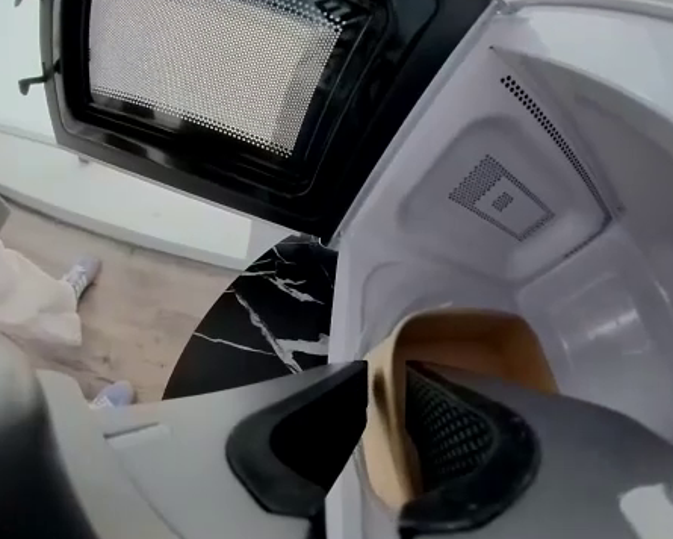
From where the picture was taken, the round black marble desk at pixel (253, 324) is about eighteen centimetres away.
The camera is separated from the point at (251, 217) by twenty-two centimetres.
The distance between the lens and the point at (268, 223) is twenty-two centimetres.
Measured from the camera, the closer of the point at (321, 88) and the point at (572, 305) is the point at (321, 88).
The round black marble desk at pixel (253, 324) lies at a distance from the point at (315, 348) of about five centimetres.
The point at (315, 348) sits nineteen centimetres from the camera.
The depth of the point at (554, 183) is fourteen centimetres.
